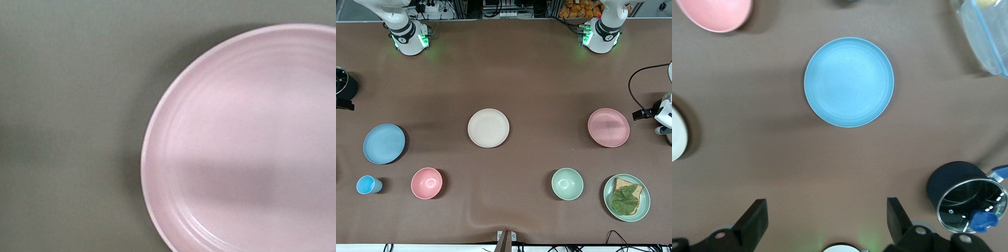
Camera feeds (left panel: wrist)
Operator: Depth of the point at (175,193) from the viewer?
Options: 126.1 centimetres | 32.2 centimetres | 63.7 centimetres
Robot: 32.2 centimetres
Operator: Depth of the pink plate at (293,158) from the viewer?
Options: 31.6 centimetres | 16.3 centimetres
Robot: 31.6 centimetres
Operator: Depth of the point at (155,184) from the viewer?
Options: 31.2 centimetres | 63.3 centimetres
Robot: 31.2 centimetres
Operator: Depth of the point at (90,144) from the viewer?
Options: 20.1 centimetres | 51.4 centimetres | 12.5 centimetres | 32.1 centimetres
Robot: 32.1 centimetres
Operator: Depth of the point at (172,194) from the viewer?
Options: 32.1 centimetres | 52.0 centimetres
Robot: 32.1 centimetres
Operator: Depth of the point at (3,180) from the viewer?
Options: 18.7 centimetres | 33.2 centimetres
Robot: 33.2 centimetres
